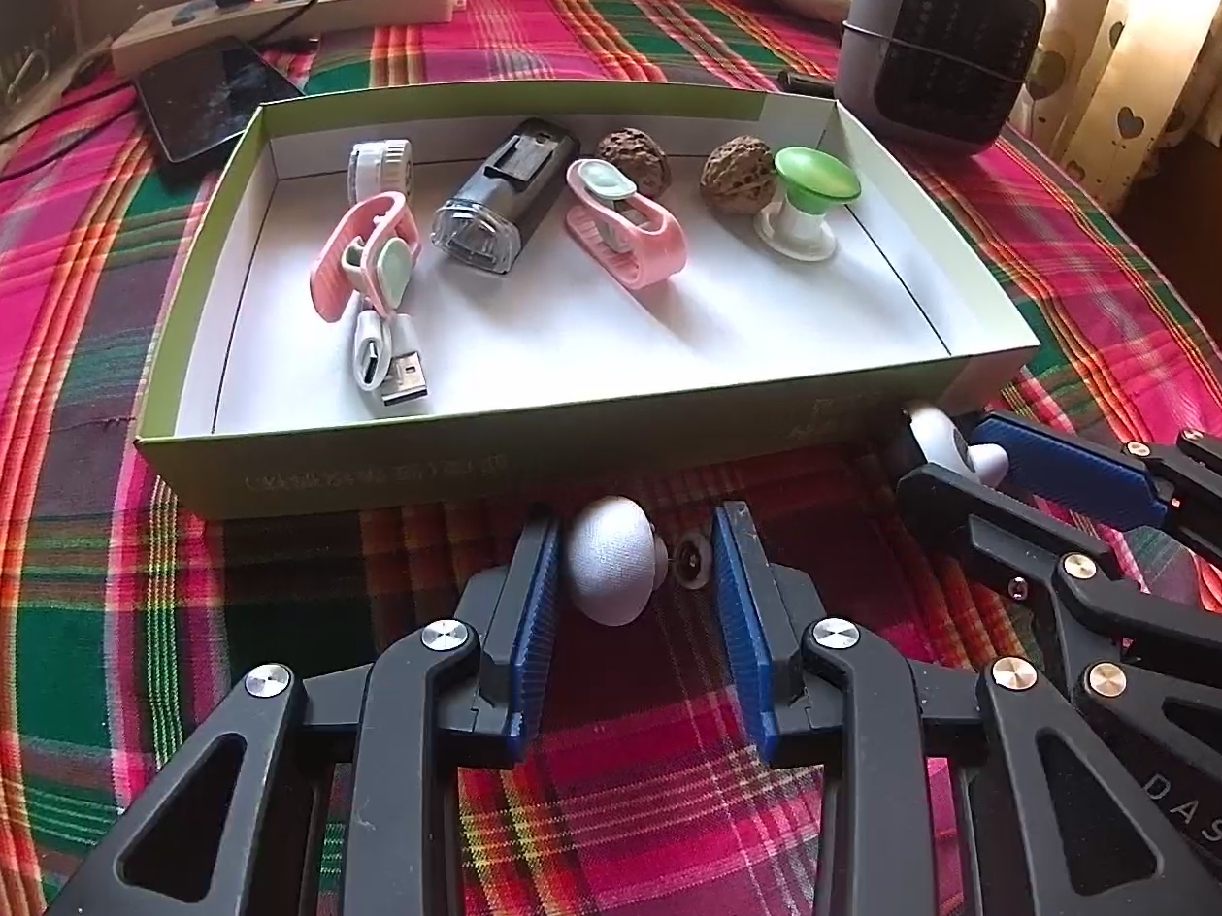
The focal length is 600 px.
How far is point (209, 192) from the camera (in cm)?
19.2
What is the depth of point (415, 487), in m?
0.124
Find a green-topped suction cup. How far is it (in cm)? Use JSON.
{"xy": [808, 198], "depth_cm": 19.9}
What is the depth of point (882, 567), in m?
0.142
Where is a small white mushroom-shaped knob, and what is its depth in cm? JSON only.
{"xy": [609, 573], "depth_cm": 10.6}
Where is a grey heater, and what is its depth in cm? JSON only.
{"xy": [939, 38], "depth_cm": 25.3}
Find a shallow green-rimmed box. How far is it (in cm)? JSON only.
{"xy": [541, 445], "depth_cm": 12.3}
